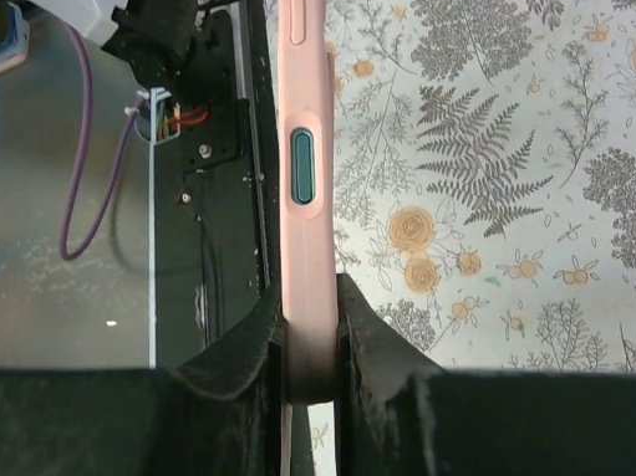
In the comparison between the surface at 217,332 and the surface at 468,245, the closer to the camera is the surface at 468,245.
Along the camera's viewing axis, the surface at 324,10 is 124 mm out.
The range from the camera to the surface at 242,179 is 498 mm.
